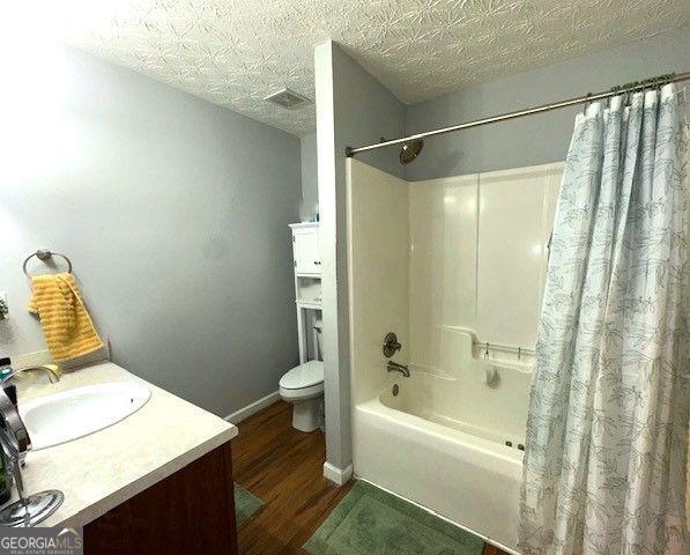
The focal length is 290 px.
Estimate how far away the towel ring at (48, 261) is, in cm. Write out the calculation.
Edge pixels: (21, 265), (71, 261)
Real span ≈ 22.9 cm
Span in the image = √((71 − 21)² + (265 − 261)²) = 50 px
Depth = focal length × real span / span in the image = 290 × 22.9 / 50 = 132.8 cm
